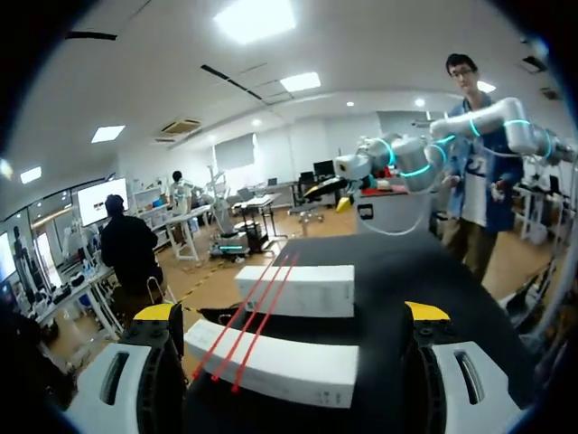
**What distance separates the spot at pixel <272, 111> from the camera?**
~3780 mm

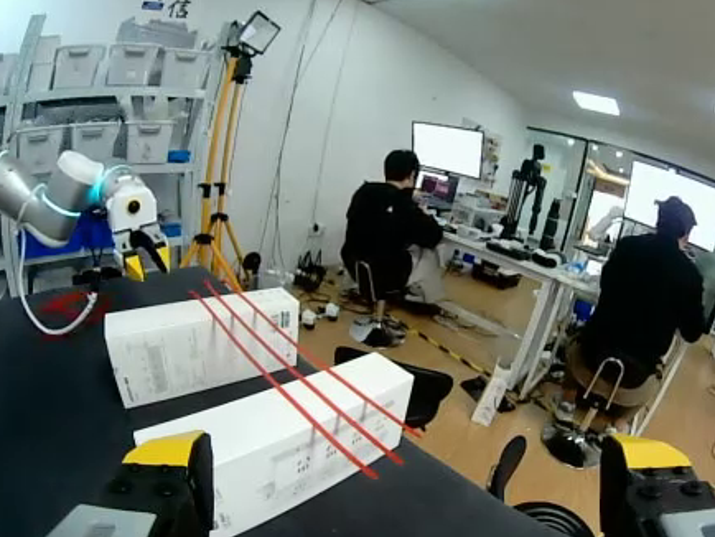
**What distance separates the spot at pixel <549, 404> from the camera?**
~1668 mm

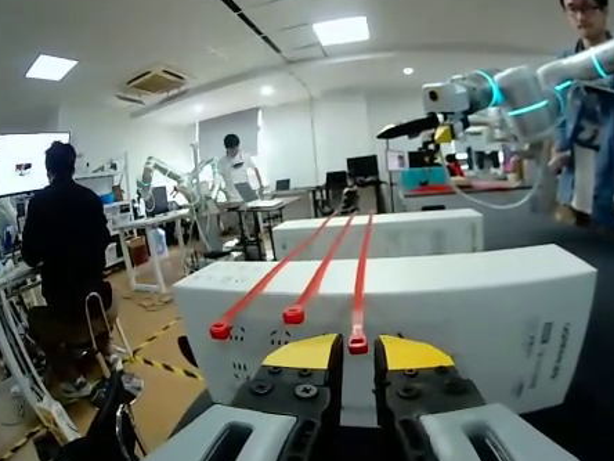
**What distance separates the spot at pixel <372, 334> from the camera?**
~152 mm

